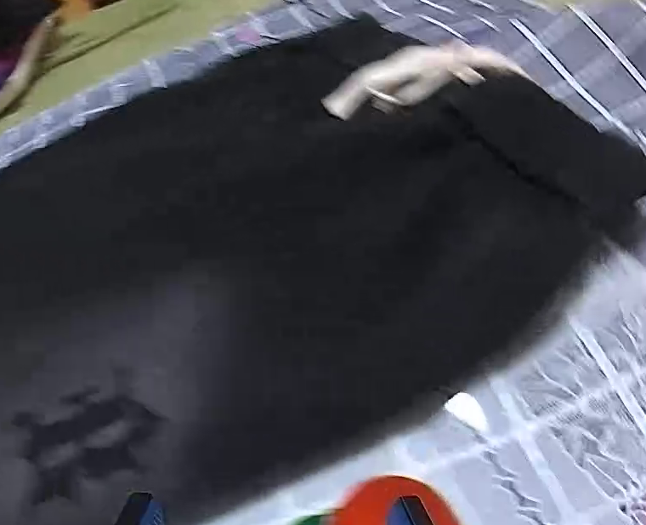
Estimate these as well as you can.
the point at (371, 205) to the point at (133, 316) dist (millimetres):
113
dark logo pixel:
(85, 436)
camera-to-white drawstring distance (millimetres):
293
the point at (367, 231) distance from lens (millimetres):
220
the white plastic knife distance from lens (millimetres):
white plastic knife not visible
